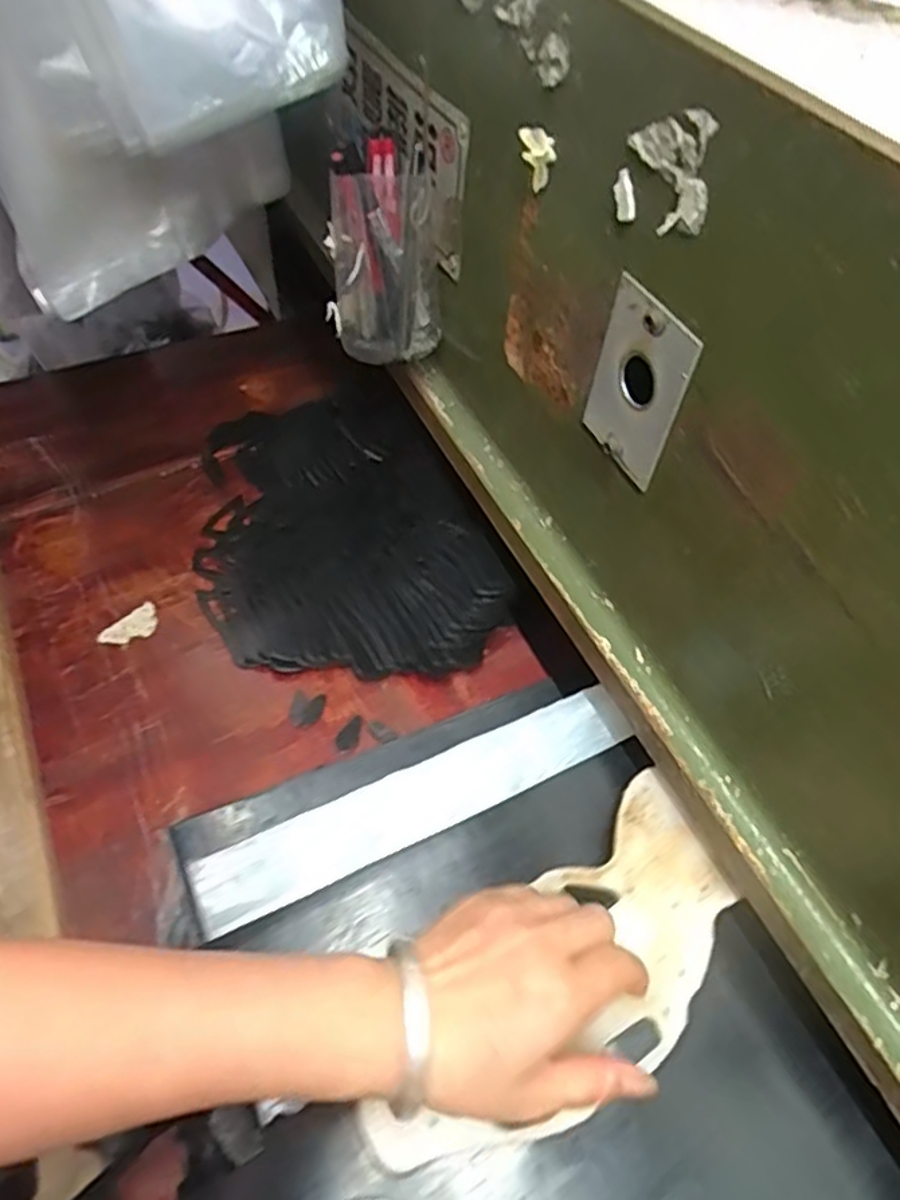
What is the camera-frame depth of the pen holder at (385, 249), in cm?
51.7
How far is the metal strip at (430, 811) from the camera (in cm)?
45.3
